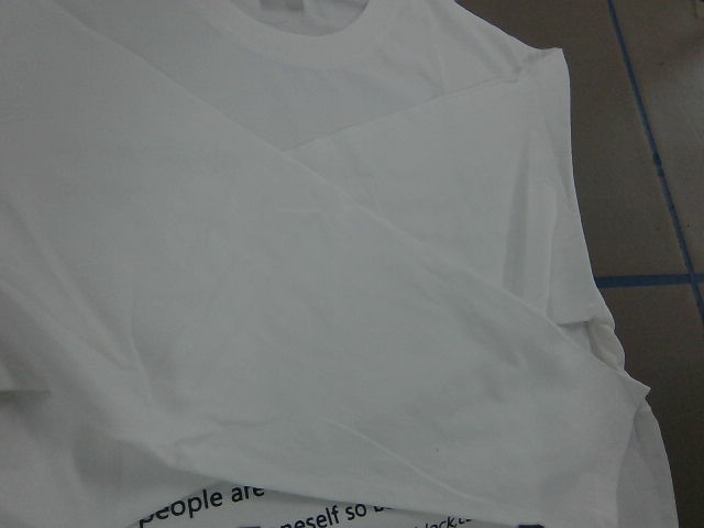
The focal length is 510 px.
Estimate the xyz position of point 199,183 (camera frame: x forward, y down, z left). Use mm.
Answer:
(290, -48, 87)

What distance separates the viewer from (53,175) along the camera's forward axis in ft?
0.839

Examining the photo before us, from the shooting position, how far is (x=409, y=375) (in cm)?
31.9

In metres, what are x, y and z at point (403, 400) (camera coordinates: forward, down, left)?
(0.312, 0.082, -0.031)

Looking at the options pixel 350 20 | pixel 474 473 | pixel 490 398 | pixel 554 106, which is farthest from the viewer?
pixel 554 106

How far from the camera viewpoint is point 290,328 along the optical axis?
0.291 meters

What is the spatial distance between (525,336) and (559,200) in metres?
0.130

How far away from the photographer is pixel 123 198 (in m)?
0.268

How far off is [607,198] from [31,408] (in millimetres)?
473

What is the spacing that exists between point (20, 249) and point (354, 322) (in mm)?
178

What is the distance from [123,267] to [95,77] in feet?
0.359

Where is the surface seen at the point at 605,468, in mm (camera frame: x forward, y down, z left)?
(371, 146, -184)

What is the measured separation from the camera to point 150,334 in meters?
0.255

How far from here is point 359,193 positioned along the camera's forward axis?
34.1 centimetres

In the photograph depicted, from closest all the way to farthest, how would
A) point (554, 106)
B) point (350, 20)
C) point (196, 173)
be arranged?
point (196, 173), point (350, 20), point (554, 106)

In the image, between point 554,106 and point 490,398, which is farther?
point 554,106

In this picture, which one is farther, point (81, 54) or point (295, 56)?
point (295, 56)

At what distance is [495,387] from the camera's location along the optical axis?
347 mm

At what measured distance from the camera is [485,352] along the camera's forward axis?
0.349m

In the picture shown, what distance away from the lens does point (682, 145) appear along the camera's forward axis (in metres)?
0.574

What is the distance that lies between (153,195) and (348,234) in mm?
118

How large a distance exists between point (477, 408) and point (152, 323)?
20.9cm
